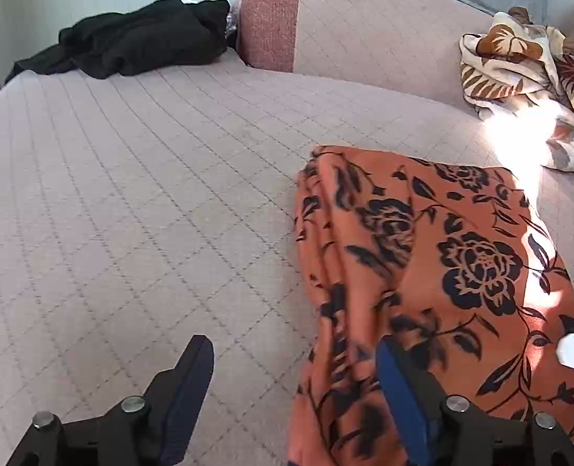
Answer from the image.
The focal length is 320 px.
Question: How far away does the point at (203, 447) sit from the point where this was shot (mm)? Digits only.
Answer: 140

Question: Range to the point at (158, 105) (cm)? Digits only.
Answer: 36.1

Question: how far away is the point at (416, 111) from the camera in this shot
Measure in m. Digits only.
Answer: 0.481

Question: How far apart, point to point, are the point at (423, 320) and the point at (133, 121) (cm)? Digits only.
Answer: 36.2

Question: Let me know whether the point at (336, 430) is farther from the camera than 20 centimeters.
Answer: nope

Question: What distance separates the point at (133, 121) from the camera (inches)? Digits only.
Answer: 13.4

